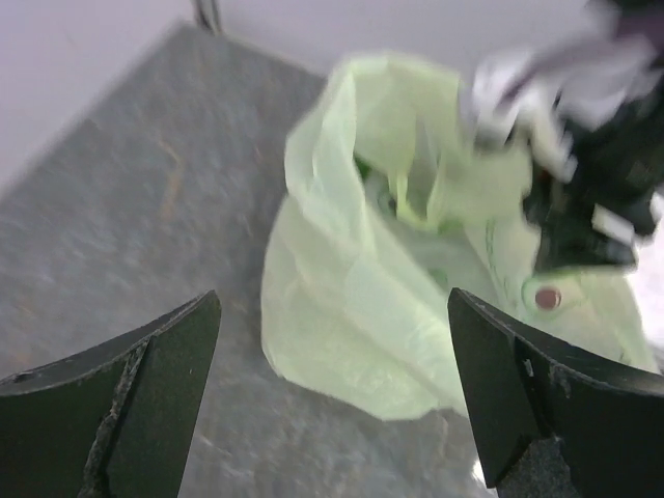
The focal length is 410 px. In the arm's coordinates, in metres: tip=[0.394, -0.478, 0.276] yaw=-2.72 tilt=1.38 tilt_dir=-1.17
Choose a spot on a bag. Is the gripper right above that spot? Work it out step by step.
Bag: at (397, 215)
Spot straight below the gripper: (313, 403)
Gap right in the image: about 0.091 m
Gap up in the image: about 0.203 m
Image right, in the arm's axes = (cos(yaw), sin(yaw)) = (cos(-2.72), sin(-2.72)) = (-0.912, -0.409)
Image up, in the arm's axes = (-sin(yaw), cos(yaw)) = (0.409, -0.912)
Move = gap right * image right + gap up * image up = 0.091 * (-0.912, -0.409) + 0.203 * (0.409, -0.912) = (0.000, -0.222) m
Goal = tip + move = (0.394, -0.478) + (0.000, -0.222) = (0.394, -0.700) m
Distance to move = sqrt(0.000^2 + (-0.222)^2) = 0.222 m
Lined up (within 0.02 m)? 0.222 >= 0.02, so no
